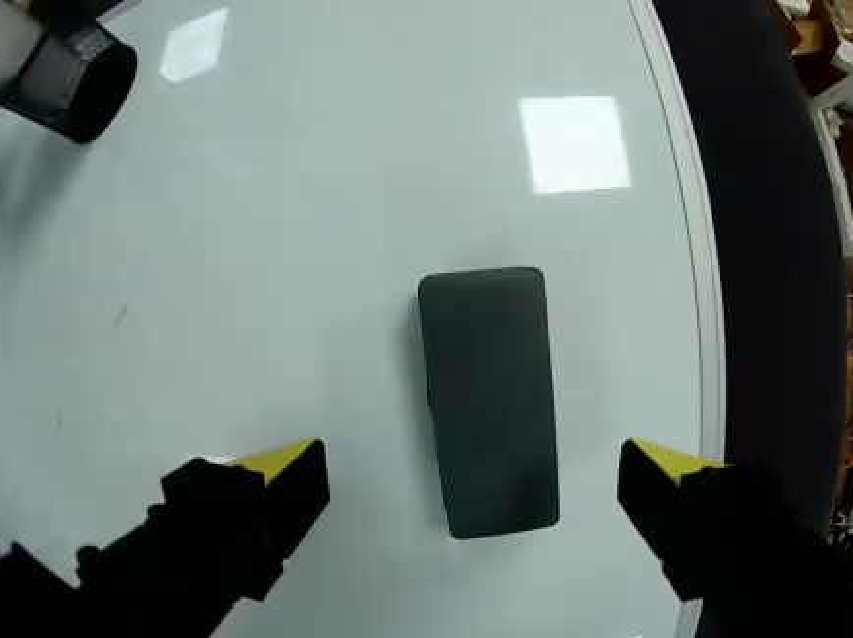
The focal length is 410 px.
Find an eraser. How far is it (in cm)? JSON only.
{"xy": [490, 397], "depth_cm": 14.8}
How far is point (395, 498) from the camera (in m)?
0.19
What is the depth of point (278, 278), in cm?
18.8
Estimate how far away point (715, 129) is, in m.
0.20
